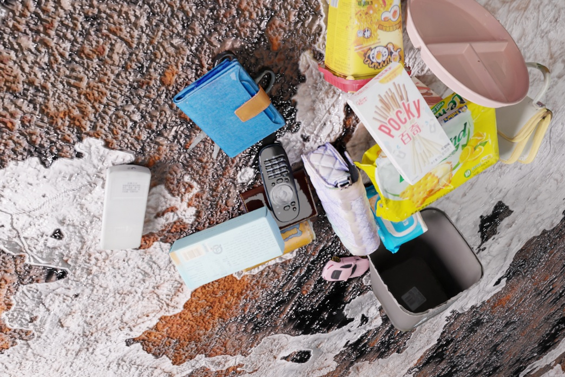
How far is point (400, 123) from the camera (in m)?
0.680
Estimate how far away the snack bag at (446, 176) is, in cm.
80.4
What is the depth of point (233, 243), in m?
0.800
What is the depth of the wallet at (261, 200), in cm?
86.6
